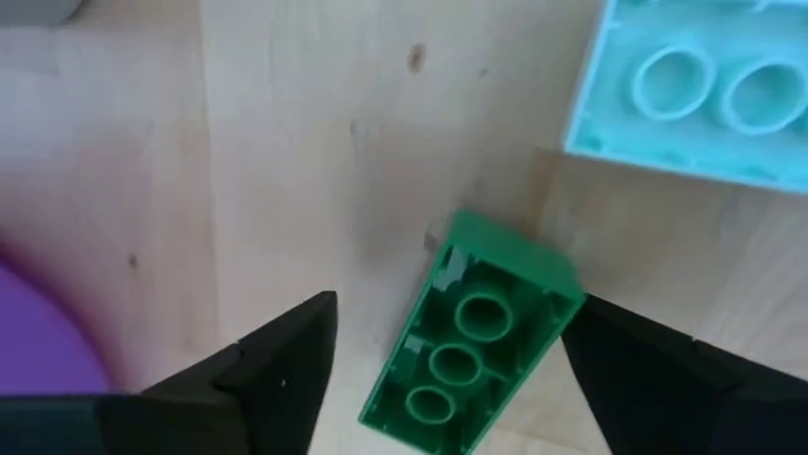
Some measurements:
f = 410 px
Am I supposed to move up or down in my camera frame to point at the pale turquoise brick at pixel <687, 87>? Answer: Up.
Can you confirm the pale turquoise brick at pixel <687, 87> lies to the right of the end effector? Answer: Yes.
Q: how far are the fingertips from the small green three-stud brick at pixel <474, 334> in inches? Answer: 0.7 inches.
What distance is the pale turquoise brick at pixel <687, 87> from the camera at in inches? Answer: 2.9 inches.
